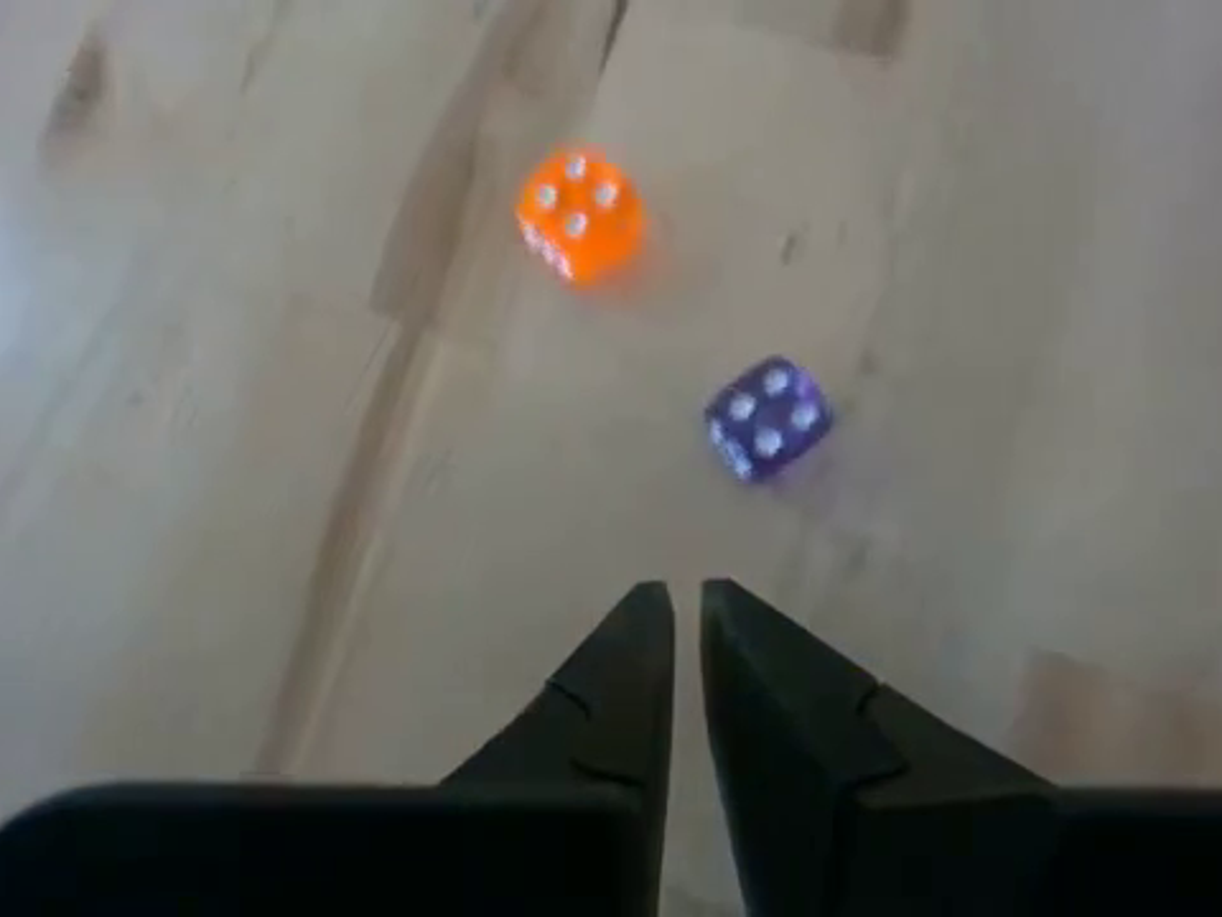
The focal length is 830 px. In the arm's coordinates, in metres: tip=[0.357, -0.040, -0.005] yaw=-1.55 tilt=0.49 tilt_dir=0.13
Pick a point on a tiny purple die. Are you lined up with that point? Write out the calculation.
Tiny purple die: pixel (765, 421)
Going straight down, the gripper lands at: (687, 606)
Gap right in the image ≈ 0.011 m
Gap up in the image ≈ 0.026 m
Image right, in the arm's axes = (cos(yaw), sin(yaw)) = (cos(-1.55), sin(-1.55)) = (0.021, -1.000)
Image up, in the arm's axes = (-sin(yaw), cos(yaw)) = (1.000, 0.021)
Move = gap right × image right + gap up × image up = 0.011 × (0.021, -1.000) + 0.026 × (1.000, 0.021) = (0.026, -0.010) m
Target = tip + move = (0.357, -0.040) + (0.026, -0.010) = (0.383, -0.050) m
Distance to move = √(0.026² + (-0.010)²) = 0.028 m
Lined up (within 0.02 m)? 0.028 ≥ 0.02, so no
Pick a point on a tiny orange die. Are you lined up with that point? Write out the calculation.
Tiny orange die: pixel (576, 215)
Going straight down, the gripper lands at: (687, 606)
Gap right in the image ≈ -0.015 m
Gap up in the image ≈ 0.055 m
Image right, in the arm's axes = (cos(yaw), sin(yaw)) = (cos(-1.55), sin(-1.55)) = (0.021, -1.000)
Image up, in the arm's axes = (-sin(yaw), cos(yaw)) = (1.000, 0.021)
Move = gap right × image right + gap up × image up = -0.015 × (0.021, -1.000) + 0.055 × (1.000, 0.021) = (0.055, 0.016) m
Target = tip + move = (0.357, -0.040) + (0.055, 0.016) = (0.412, -0.024) m
Distance to move = √(0.055² + 0.016²) = 0.057 m
Lined up (within 0.02 m)? 0.057 ≥ 0.02, so no
